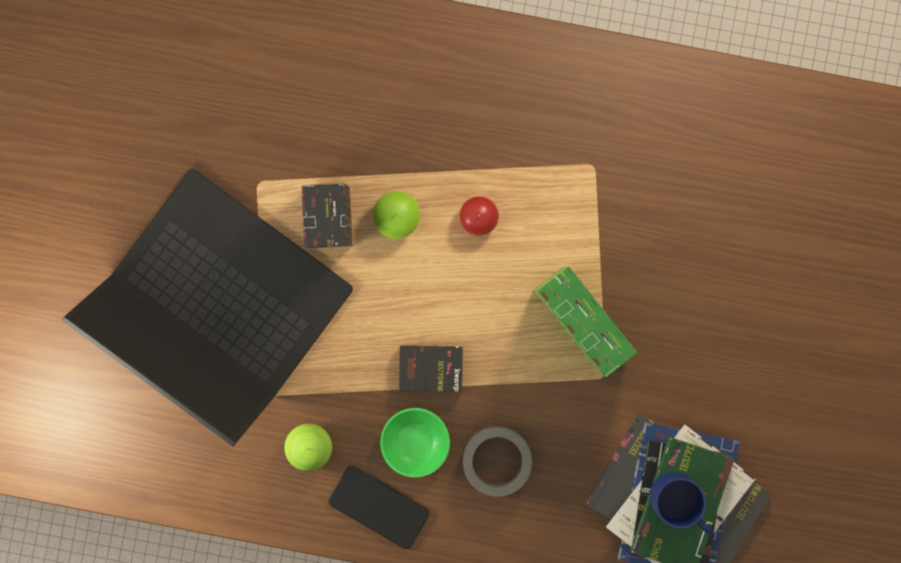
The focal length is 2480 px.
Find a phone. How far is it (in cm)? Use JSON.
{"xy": [379, 507], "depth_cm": 378.0}
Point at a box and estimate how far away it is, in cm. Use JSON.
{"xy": [585, 321], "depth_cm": 358.7}
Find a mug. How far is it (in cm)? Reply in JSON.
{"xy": [679, 501], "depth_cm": 368.4}
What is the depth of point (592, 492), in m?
3.786
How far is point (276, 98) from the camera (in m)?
3.785
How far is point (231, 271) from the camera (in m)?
3.773
